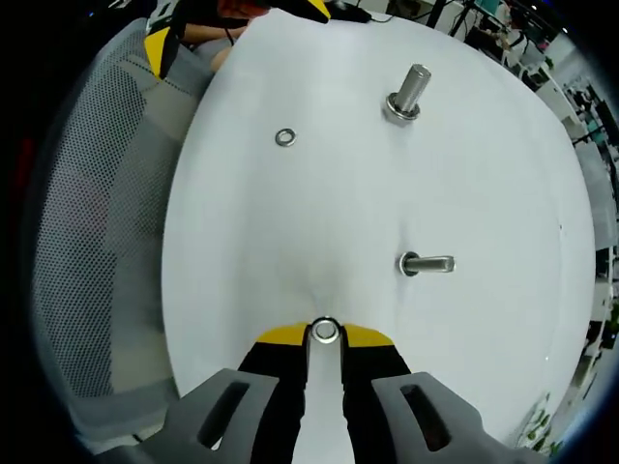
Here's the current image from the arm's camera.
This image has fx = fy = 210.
(1) which of the washer at (326, 332) and the spot at pixel (142, 195) does the camera see from farther away
Solution: spot at pixel (142, 195)
(2) Any idea how far the spot at pixel (170, 89) is from the washer at (326, 332)? Use centimeters. Digits only.
Solution: 30.7
(3) distance from the spot at pixel (317, 260) to the spot at pixel (202, 159)? Use centimeters. Digits only.
Solution: 14.5
(4) What is the direct line distance between the spot at pixel (263, 150) and the spot at pixel (142, 195)? Use centimeters. Digits only.
Solution: 13.6
(5) Which is nearer to the camera, would you say: the spot at pixel (378, 301) or the spot at pixel (299, 116)?
Solution: spot at pixel (378, 301)
(6) Does the spot at pixel (202, 159) fall at a range of less than 7.1cm from the camera?
Solution: no
